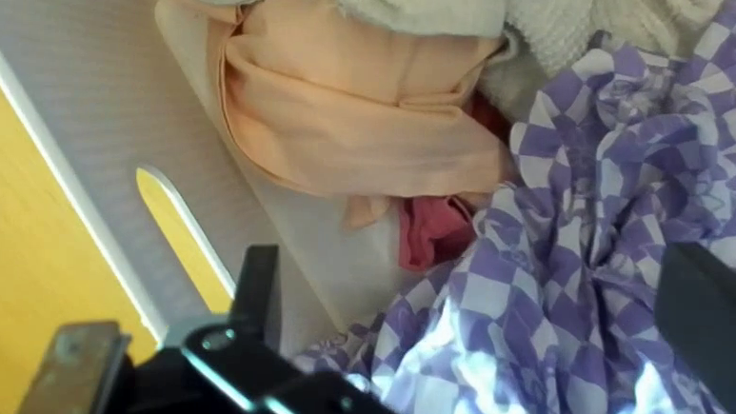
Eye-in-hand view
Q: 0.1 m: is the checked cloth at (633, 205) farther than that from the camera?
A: Yes
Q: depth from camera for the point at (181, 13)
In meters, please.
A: 0.367 m
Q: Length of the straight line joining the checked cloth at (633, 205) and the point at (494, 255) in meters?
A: 0.070 m
